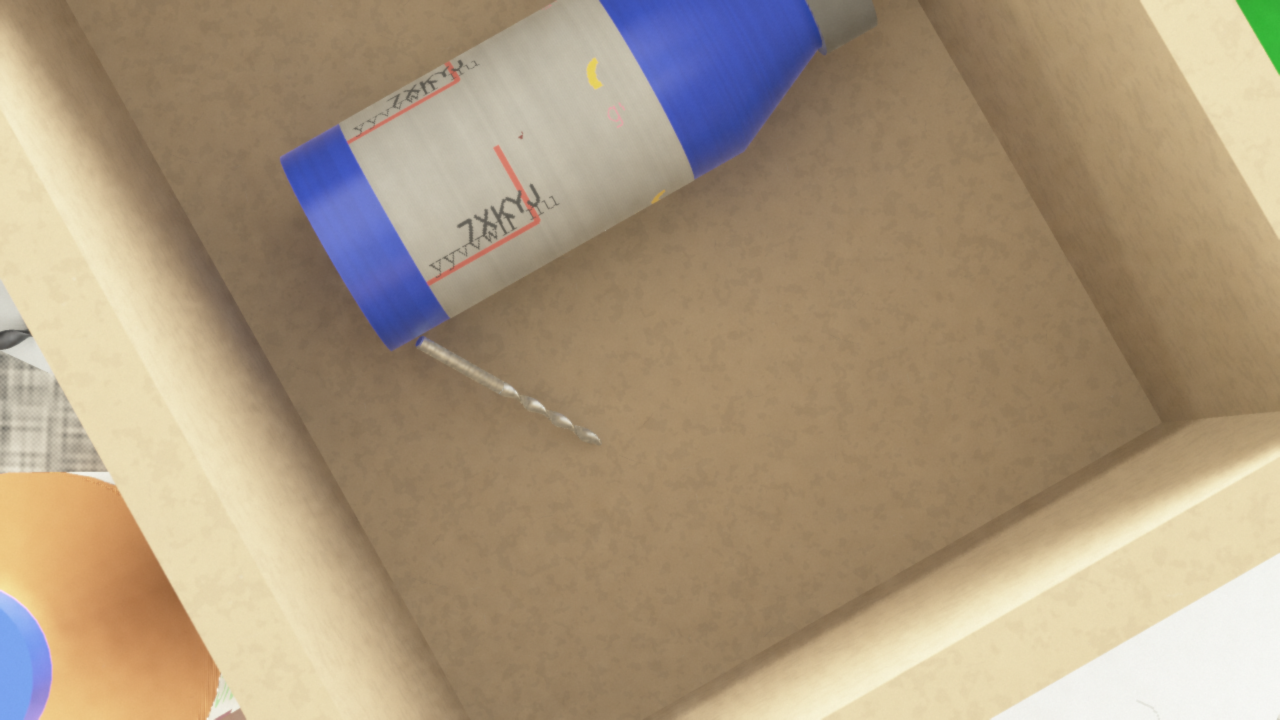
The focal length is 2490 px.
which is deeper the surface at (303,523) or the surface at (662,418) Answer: the surface at (662,418)
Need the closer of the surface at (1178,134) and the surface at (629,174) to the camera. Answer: the surface at (1178,134)
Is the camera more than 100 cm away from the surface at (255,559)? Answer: no
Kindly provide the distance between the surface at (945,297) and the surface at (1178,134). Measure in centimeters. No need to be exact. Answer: about 15 cm
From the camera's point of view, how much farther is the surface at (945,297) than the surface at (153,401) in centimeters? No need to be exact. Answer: about 17 cm
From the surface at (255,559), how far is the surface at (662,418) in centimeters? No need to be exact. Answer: about 18 cm
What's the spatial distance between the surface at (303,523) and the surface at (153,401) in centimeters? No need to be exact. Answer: about 8 cm
